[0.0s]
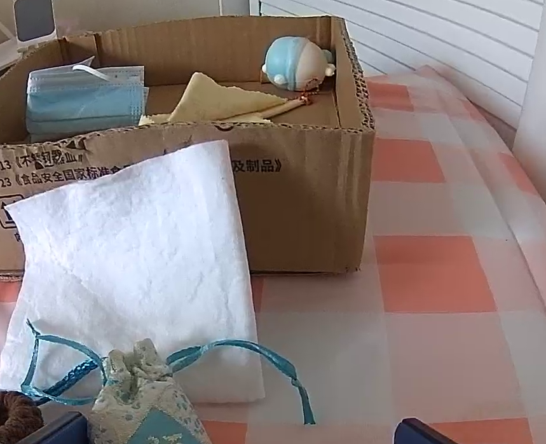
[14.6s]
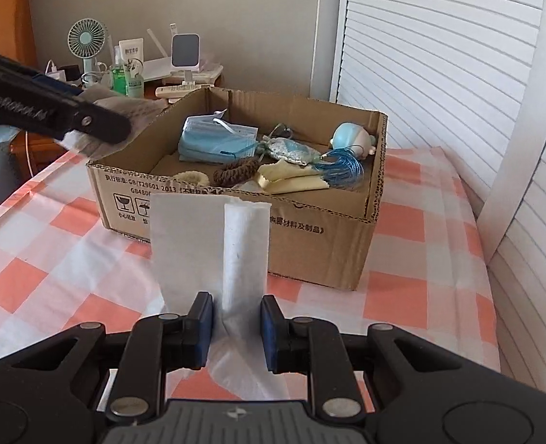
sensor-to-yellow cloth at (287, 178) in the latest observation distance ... 38.0cm
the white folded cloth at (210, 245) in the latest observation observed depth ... 12.9cm
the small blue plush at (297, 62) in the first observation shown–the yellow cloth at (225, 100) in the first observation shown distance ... 7.5cm
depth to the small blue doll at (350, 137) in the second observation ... 42.0cm
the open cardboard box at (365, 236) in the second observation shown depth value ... 25.3cm
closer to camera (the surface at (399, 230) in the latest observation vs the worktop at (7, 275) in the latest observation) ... The worktop at (7, 275) in the latest observation
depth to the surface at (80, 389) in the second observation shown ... 6.0cm
